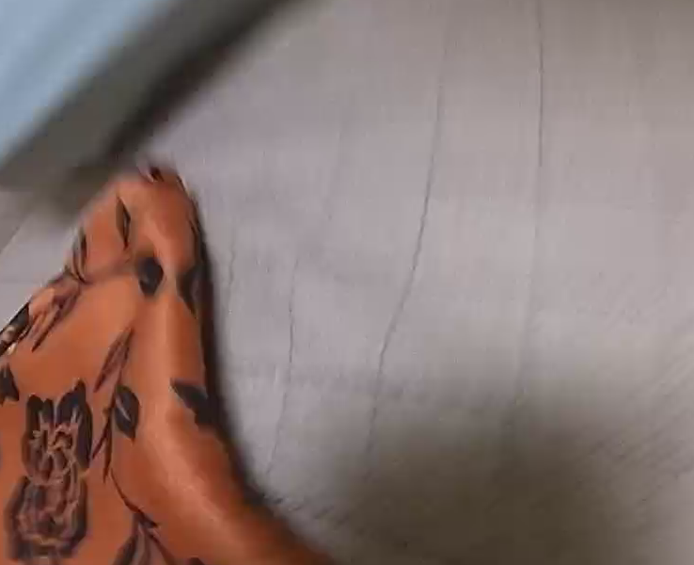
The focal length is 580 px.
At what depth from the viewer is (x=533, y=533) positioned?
124 mm

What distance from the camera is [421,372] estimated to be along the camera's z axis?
164 millimetres

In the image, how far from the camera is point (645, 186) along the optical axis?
158 millimetres

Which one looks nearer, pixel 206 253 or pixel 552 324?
pixel 552 324

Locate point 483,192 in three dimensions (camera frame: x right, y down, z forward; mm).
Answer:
(46, -31, 189)

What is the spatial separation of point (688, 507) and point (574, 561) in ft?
0.100

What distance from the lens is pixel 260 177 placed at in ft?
0.843

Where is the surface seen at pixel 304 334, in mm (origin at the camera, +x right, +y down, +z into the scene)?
(-14, 18, 194)

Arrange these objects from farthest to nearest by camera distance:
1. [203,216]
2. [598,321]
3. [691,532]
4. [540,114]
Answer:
1. [203,216]
2. [540,114]
3. [598,321]
4. [691,532]

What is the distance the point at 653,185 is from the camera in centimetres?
15.7

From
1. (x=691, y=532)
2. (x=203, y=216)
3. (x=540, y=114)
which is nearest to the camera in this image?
(x=691, y=532)

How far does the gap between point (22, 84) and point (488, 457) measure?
28.2 centimetres

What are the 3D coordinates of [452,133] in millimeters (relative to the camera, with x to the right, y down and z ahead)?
(41, -57, 211)

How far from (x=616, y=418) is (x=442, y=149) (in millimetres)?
117

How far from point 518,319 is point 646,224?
4.9cm

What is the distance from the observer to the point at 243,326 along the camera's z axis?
212 mm

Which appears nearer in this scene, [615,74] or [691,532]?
[691,532]

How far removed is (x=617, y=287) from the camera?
5.81 inches

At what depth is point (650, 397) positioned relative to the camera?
0.127 metres

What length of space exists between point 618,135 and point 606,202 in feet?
0.094

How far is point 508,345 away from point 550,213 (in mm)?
46

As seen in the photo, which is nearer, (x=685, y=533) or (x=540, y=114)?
(x=685, y=533)

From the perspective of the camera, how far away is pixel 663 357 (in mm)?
131
